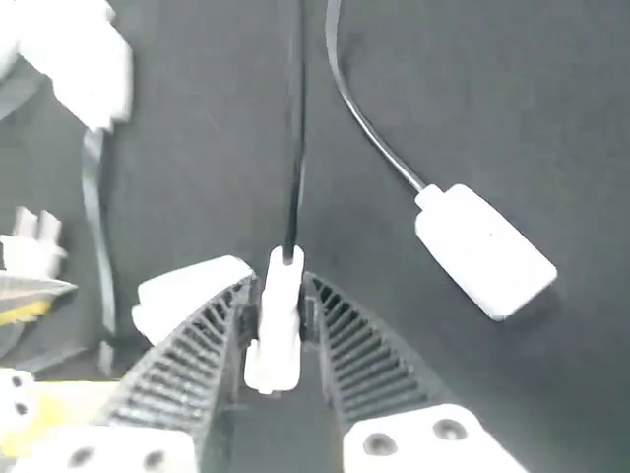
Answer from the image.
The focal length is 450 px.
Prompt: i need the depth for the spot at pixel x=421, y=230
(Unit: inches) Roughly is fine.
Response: 8

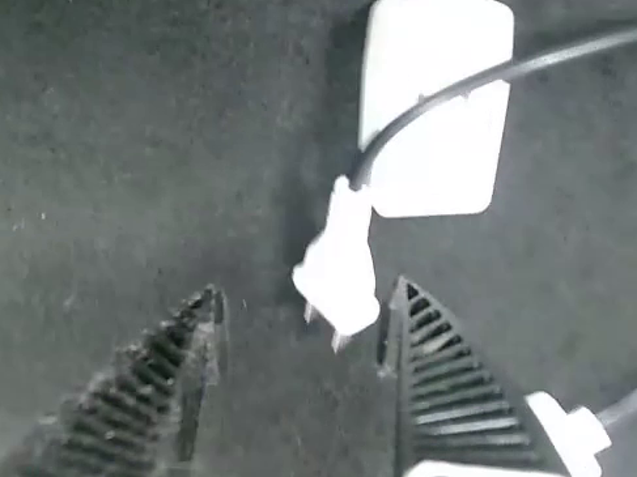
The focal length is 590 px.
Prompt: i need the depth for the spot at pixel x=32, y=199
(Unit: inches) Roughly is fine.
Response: 6

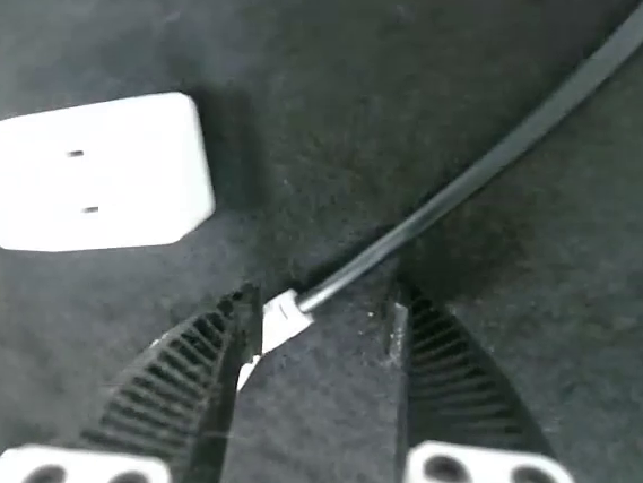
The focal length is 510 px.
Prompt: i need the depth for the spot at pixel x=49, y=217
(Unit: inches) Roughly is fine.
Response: 4

